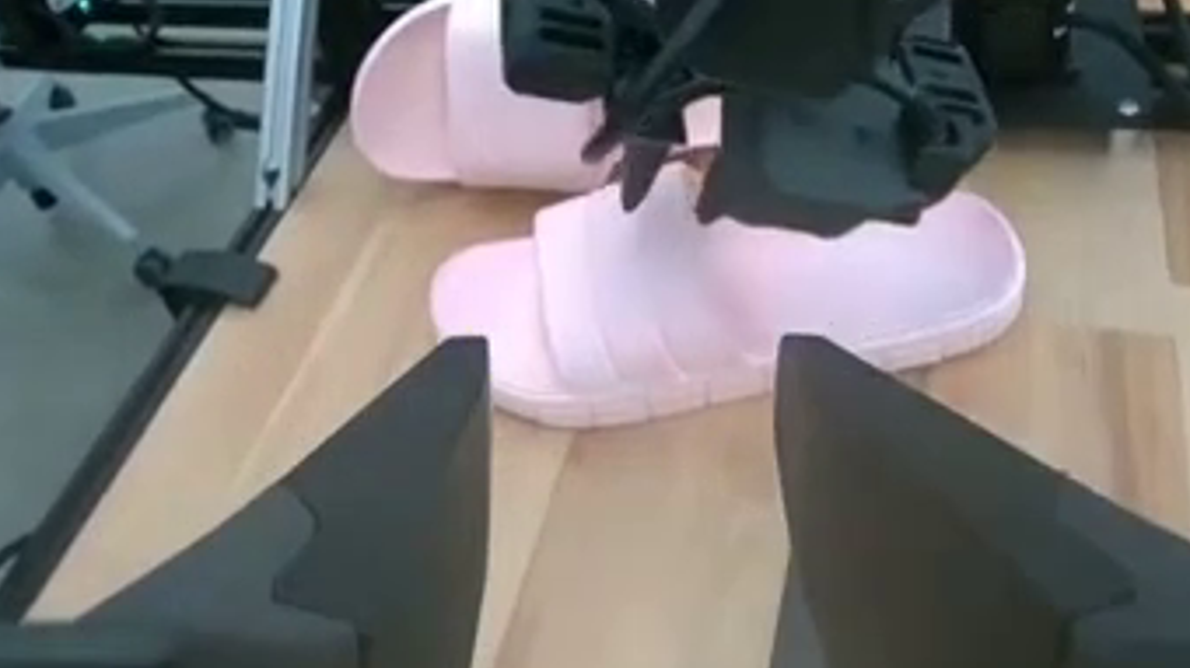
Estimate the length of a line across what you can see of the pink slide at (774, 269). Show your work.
Physical size ≈ 24.6 cm
Edge pixels: (443, 335), (1006, 224)
Size in pixels = sqrt((1006 - 443)^2 + (335 - 224)^2) = 574 px
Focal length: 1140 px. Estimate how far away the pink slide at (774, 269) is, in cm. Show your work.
Distance from the camera = focal length * physical size / size in pixels = 1140 * 24.6 / 574 = 48.9 cm
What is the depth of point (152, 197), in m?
2.036
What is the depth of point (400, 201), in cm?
60.9
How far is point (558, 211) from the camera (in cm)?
50.5
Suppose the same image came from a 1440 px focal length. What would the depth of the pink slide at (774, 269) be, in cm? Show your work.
Distance from the camera = focal length * physical size / size in pixels = 1440 * 24.6 / 574 = 61.7 cm
